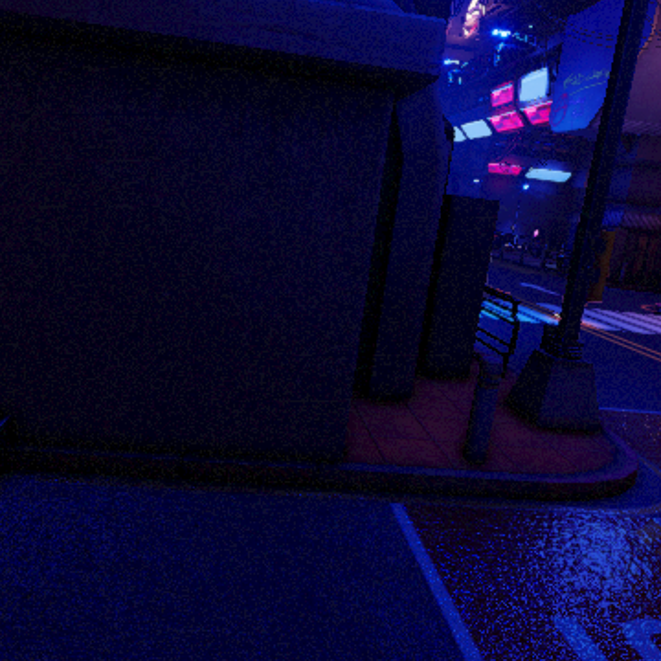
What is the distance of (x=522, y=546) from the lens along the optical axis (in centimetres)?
507

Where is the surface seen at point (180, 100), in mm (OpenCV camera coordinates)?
(-1234, -1892, 4668)

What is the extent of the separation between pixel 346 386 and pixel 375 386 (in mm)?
2116

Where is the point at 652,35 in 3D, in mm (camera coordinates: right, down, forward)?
(12456, -11509, 23150)

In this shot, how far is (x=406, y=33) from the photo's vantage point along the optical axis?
4568mm

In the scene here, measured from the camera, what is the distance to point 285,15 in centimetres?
439

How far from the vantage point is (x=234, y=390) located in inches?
210

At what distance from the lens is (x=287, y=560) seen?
4.38 meters

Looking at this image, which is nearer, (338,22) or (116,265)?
(338,22)

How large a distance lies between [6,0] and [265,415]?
3.89 meters

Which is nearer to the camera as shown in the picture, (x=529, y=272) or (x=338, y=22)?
(x=338, y=22)

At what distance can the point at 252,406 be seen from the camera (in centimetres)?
540

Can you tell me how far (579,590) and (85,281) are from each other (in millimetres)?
4598

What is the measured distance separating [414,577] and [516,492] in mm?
1889

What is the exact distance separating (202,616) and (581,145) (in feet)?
209

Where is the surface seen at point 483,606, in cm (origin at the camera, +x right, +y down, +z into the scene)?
(105, 190, 422)

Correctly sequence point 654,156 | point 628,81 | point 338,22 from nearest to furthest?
point 338,22 < point 628,81 < point 654,156

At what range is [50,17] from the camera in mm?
4130

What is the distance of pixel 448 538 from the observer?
501 centimetres

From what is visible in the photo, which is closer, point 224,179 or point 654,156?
point 224,179

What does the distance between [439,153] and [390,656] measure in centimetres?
541

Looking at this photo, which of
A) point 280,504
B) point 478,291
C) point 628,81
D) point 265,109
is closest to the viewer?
point 265,109

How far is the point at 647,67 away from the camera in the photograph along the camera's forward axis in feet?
87.6
